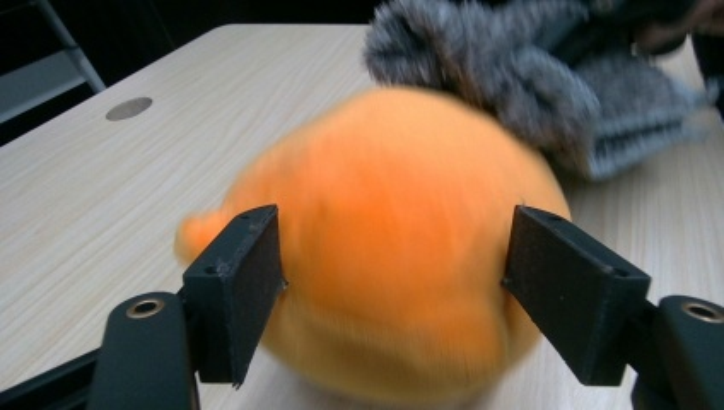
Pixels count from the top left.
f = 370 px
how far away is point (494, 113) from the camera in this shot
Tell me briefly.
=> It's about 14.2 centimeters away.
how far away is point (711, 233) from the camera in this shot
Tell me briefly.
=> It's about 19.0 centimeters away.
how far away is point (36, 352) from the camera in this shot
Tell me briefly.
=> It's about 19.4 centimeters away.
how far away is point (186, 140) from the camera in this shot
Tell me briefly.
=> It's about 33.2 centimeters away.
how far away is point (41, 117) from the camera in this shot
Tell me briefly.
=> It's about 171.3 centimeters away.
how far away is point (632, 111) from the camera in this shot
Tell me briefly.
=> It's about 15.0 centimeters away.
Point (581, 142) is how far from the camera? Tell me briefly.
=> Looks like 13.3 centimeters.
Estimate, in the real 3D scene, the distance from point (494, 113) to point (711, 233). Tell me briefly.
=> Approximately 14.6 centimeters.
